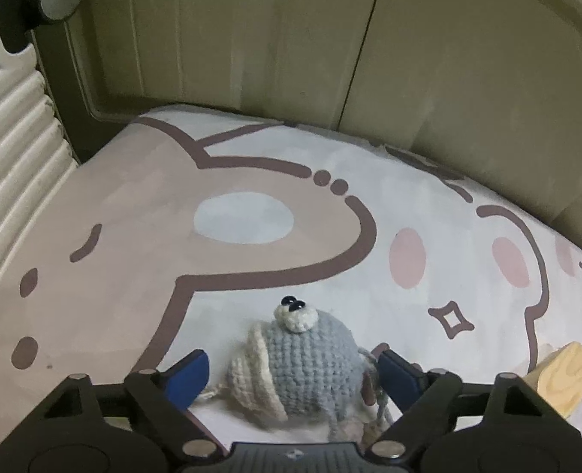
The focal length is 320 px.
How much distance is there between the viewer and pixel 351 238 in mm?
208

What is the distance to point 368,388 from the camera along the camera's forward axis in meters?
0.148

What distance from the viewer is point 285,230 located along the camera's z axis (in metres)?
0.205

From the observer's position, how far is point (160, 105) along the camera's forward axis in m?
0.289

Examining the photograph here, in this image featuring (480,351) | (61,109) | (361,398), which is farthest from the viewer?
(61,109)

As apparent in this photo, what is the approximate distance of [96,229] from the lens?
19.2cm

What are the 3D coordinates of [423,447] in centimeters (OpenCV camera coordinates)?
(3.0, 4.6, 5.6)

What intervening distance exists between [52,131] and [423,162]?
1.029 ft

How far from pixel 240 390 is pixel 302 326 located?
3.8 cm

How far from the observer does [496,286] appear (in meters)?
0.203

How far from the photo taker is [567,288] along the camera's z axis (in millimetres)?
219

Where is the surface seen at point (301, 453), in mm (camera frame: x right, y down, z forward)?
(2, 44, 55)

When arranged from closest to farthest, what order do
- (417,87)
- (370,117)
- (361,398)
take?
(361,398) → (417,87) → (370,117)

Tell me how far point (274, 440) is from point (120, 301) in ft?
0.376

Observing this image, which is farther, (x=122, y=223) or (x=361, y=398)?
(x=122, y=223)

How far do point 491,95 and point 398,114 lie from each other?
3.26 inches

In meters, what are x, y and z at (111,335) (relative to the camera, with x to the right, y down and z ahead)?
(-0.100, 0.052, 0.151)

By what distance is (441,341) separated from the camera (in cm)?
17.3

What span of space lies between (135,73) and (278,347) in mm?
294

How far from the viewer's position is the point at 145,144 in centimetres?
24.3

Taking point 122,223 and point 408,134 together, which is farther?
point 408,134

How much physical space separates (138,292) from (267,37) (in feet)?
0.684

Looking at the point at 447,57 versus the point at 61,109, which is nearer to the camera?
the point at 447,57
